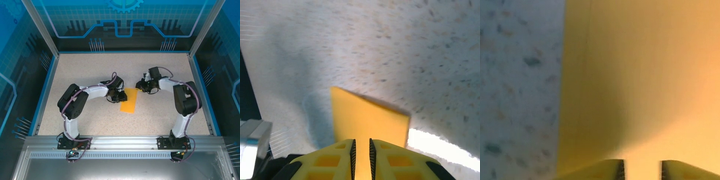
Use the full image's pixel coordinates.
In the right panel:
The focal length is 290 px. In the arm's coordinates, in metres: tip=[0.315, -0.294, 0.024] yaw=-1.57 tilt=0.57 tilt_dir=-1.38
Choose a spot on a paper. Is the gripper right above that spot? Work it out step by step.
Paper: at (690, 25)
Spot straight below the gripper: (625, 154)
Error right in the picture ~ 0.026 m
Error up in the picture ~ 0.044 m
Picture right, in the arm's axes = (cos(yaw), sin(yaw)) = (cos(-1.57), sin(-1.57)) = (0.001, -1.000)
Picture up, in the arm's axes = (-sin(yaw), cos(yaw)) = (1.000, 0.001)
Move = error right * picture right + error up * picture up = 0.026 * (0.001, -1.000) + 0.044 * (1.000, 0.001) = (0.044, -0.026) m
Goal = tip + move = (0.315, -0.294) + (0.044, -0.026) = (0.359, -0.320) m
Distance to move = sqrt(0.044**2 + (-0.026)**2) = 0.051 m
Lined up (within 0.02 m)? 0.051 >= 0.02, so no
